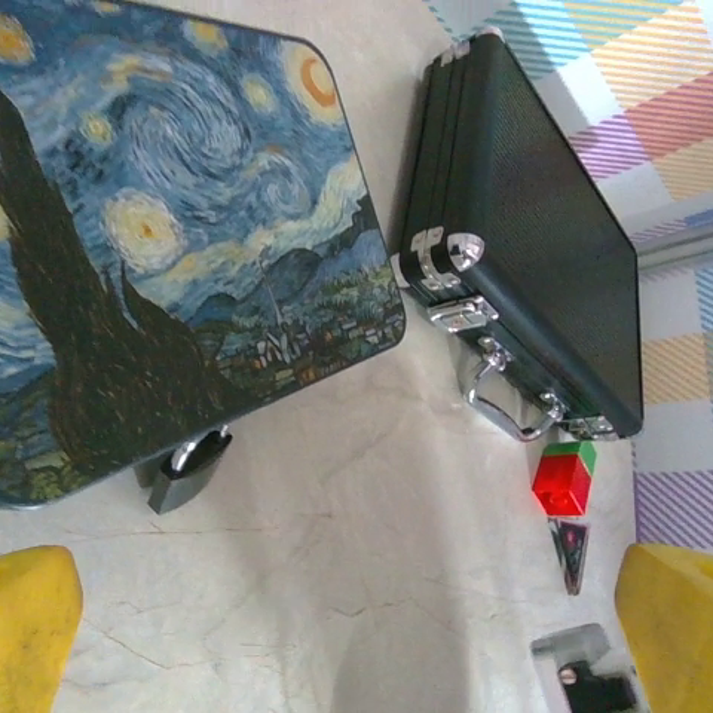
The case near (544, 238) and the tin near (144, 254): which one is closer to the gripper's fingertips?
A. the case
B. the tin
B
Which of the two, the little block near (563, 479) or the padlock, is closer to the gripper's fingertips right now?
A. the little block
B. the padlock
B
